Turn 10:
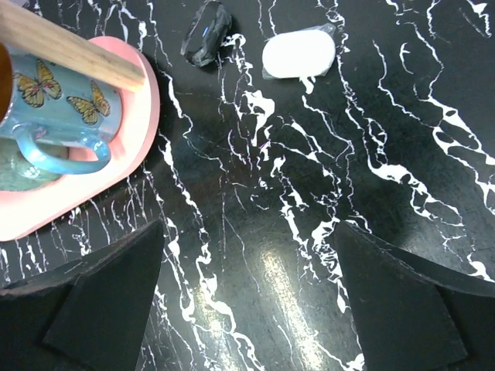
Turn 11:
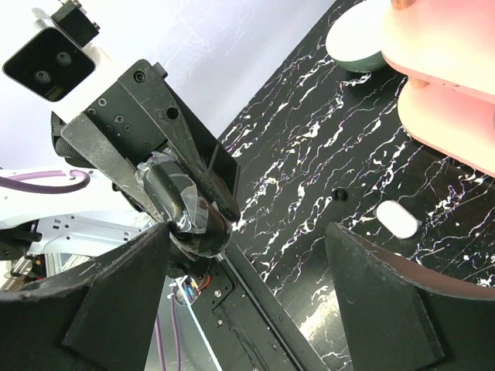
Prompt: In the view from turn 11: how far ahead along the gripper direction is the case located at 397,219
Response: 181 millimeters

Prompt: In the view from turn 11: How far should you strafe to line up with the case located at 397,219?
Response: 229 millimeters to the right

